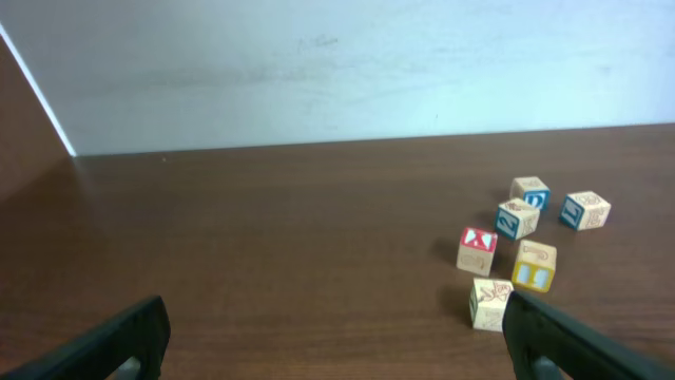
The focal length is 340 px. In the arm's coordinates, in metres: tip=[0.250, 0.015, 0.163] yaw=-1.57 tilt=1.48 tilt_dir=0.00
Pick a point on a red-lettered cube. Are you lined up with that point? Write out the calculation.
Red-lettered cube: at (477, 251)
Spot straight below the gripper: below the image
Offset right in the image ≈ 0.122 m
Offset up in the image ≈ 0.184 m
Image right, in the arm's axes = (cos(yaw), sin(yaw)) = (cos(-1.57), sin(-1.57)) = (0.001, -1.000)
Image up, in the arm's axes = (-sin(yaw), cos(yaw)) = (1.000, 0.001)
Move = offset right * image right + offset up * image up = 0.122 * (0.001, -1.000) + 0.184 * (1.000, 0.001) = (0.184, -0.122) m
Target = tip + move = (0.250, 0.015) + (0.184, -0.122) = (0.434, -0.107) m
Distance to move = sqrt(0.184^2 + (-0.122)^2) = 0.221 m
Lined up (within 0.02 m)? 0.221 >= 0.02, so no
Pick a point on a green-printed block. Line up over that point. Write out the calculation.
Green-printed block: at (517, 220)
Spot straight below the gripper: below the image
Offset right in the image ≈ 0.180 m
Offset up in the image ≈ 0.229 m
Image right, in the arm's axes = (cos(yaw), sin(yaw)) = (cos(-1.57), sin(-1.57)) = (0.001, -1.000)
Image up, in the arm's axes = (-sin(yaw), cos(yaw)) = (1.000, 0.001)
Move = offset right * image right + offset up * image up = 0.180 * (0.001, -1.000) + 0.229 * (1.000, 0.001) = (0.229, -0.180) m
Target = tip + move = (0.250, 0.015) + (0.229, -0.180) = (0.479, -0.165) m
Distance to move = sqrt(0.229^2 + (-0.180)^2) = 0.291 m
Already lined up (within 0.02 m)? 0.291 >= 0.02, so no
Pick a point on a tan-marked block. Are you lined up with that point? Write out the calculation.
Tan-marked block: at (535, 265)
Spot straight below the gripper: below the image
Offset right in the image ≈ 0.165 m
Offset up in the image ≈ 0.160 m
Image right, in the arm's axes = (cos(yaw), sin(yaw)) = (cos(-1.57), sin(-1.57)) = (0.001, -1.000)
Image up, in the arm's axes = (-sin(yaw), cos(yaw)) = (1.000, 0.001)
Move = offset right * image right + offset up * image up = 0.165 * (0.001, -1.000) + 0.160 * (1.000, 0.001) = (0.160, -0.165) m
Target = tip + move = (0.250, 0.015) + (0.160, -0.165) = (0.410, -0.150) m
Distance to move = sqrt(0.160^2 + (-0.165)^2) = 0.230 m
Lined up (within 0.02 m)? 0.230 >= 0.02, so no
